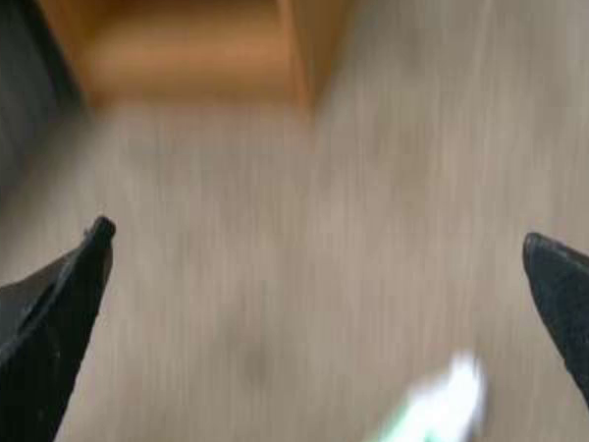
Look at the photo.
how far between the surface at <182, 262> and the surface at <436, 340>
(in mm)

about 251 mm

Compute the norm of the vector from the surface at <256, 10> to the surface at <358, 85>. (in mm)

about 189 mm

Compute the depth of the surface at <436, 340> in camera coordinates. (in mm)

about 365 mm

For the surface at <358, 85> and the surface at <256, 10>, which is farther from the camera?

the surface at <256, 10>

